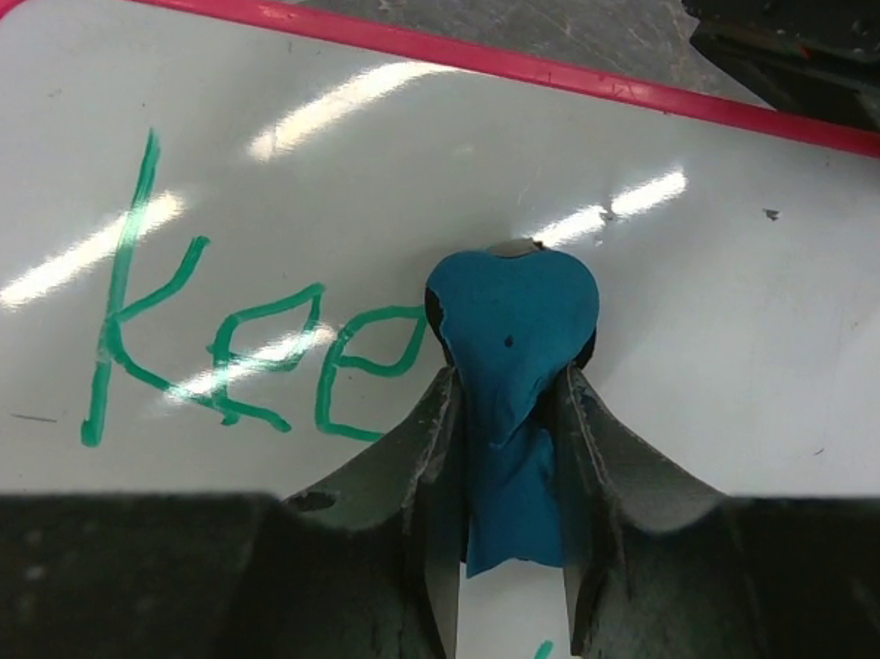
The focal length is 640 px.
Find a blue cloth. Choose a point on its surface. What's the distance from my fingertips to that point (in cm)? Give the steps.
Where the fingertips would meet: pixel (513, 380), depth ≈ 15.0 cm
Blue cloth: pixel (520, 303), depth ≈ 13.4 cm
Forward = object depth - fingertip depth = 13.4 - 15.0 = -1.6 cm
Right of the fingertips ≈ 0.2 cm
Down from the fingertips ≈ -1.8 cm
Distance = √(forward² + right² + down²) = √((-1.6)² + 0.2² + (-1.8)²) = 2.4 cm
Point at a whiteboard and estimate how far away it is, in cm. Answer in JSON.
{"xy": [854, 350], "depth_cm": 16.9}
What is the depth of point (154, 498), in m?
0.04
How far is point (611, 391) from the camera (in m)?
0.17
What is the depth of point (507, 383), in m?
0.13
